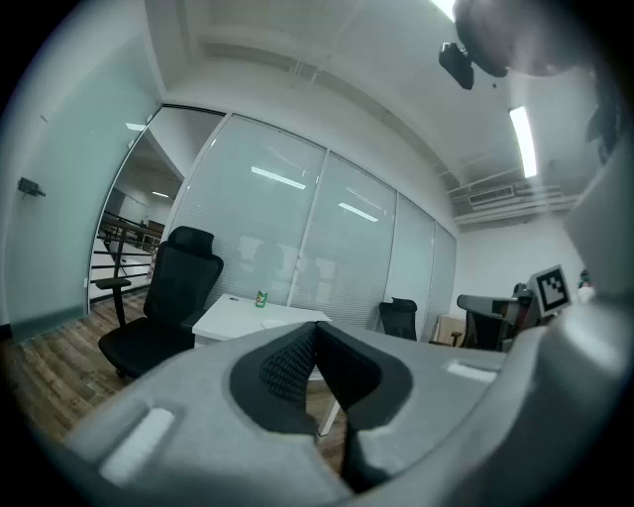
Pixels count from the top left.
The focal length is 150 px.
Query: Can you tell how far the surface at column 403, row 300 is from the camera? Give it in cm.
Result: Roughly 150.2 cm
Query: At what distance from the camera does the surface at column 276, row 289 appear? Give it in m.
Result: Roughly 1.196 m
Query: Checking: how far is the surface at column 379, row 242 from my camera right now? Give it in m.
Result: Roughly 1.649 m
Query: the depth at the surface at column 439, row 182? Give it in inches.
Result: Roughly 98.5 in
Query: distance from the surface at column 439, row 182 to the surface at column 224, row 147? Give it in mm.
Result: Roughly 3758 mm
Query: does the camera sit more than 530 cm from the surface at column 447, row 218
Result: Nope
